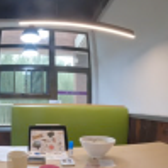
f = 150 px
[request] Find the distance between the white bowl at (97, 148) and the camera. Reply in plain English.
[reply] It's roughly 2.2 ft from the lens.
[request] How far is the small tan cup at (19, 161) from me, looking through this camera? Reply in plain English.
[reply] 1.6 ft.
[request] how far away is the surface at (41, 40) from the camera in this shot
Reply in plain English.
[reply] The depth is 11.6 ft.
[request] What's the distance from my viewpoint to the surface at (26, 46)? Reply in plain English.
[reply] Around 8.8 ft.
